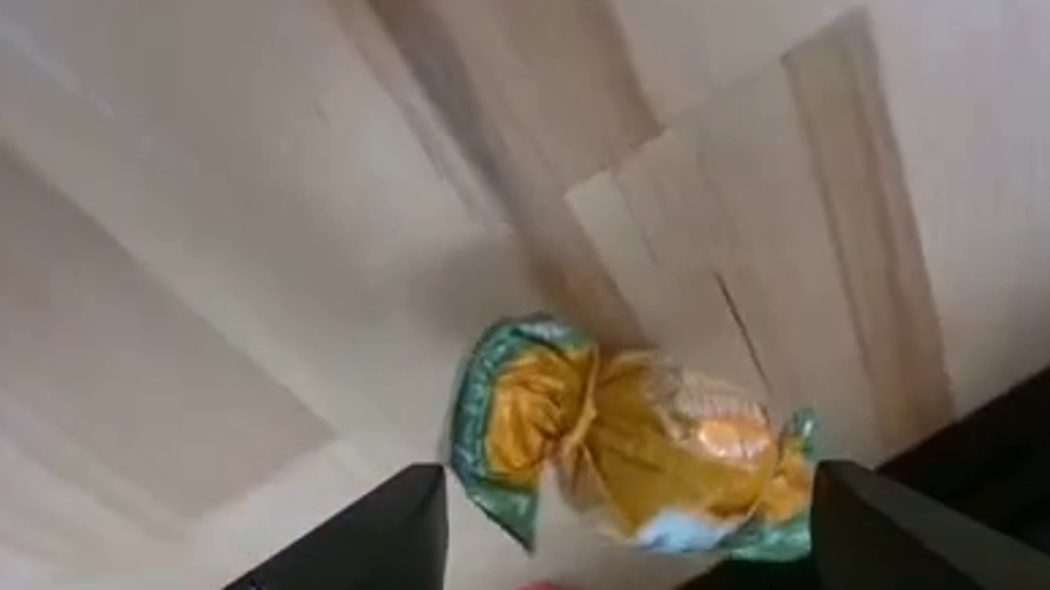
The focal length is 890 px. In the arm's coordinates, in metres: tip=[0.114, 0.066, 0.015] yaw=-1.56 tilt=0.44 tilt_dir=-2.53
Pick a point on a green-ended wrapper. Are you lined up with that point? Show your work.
Green-ended wrapper: at (627, 444)
Going straight down, the gripper lands at: (645, 481)
Offset right in the image: about -0.001 m
Offset up in the image: about 0.003 m
Image right, in the arm's axes = (cos(yaw), sin(yaw)) = (cos(-1.56), sin(-1.56)) = (0.011, -1.000)
Image up, in the arm's axes = (-sin(yaw), cos(yaw)) = (1.000, 0.011)
Move = offset right * image right + offset up * image up = -0.001 * (0.011, -1.000) + 0.003 * (1.000, 0.011) = (0.003, 0.001) m
Goal = tip + move = (0.114, 0.066) + (0.003, 0.001) = (0.117, 0.067) m
Length of the move = sqrt(0.003^2 + 0.001^2) = 0.003 m
Lined up (within 0.02 m)? 0.003 < 0.02, so yes
